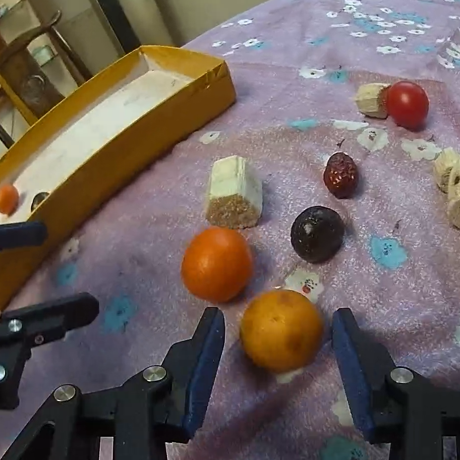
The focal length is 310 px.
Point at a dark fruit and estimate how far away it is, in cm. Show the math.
Location: (317, 229)
Edge pixels: (297, 254), (337, 213)
Apparent size = sqrt((337 - 297)^2 + (254 - 213)^2) = 57 px
Physical size: about 2.6 cm
Depth = focal length * physical size / apparent size = 310 * 2.6 / 57 = 14.1 cm
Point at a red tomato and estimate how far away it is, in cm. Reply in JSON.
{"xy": [407, 100], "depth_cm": 16.5}
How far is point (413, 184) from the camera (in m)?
0.153
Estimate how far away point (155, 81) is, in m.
0.338
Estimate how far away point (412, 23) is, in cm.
29.6
